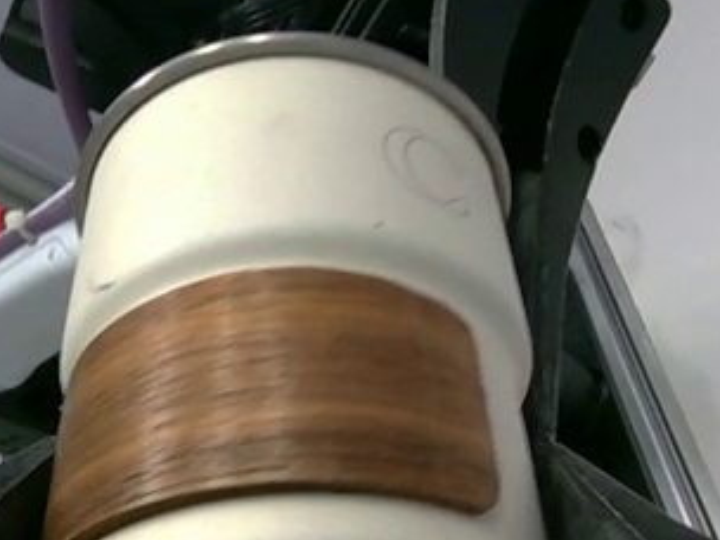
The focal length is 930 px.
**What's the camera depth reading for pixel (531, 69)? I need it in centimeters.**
About 20.1 cm.

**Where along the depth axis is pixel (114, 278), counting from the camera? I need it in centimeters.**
About 12.4 cm.

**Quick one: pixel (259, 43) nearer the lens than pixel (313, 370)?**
Nope.

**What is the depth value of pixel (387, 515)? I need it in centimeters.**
About 9.6 cm.

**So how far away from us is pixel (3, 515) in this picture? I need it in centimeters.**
About 10.9 cm.

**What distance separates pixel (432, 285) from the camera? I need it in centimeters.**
About 12.1 cm.

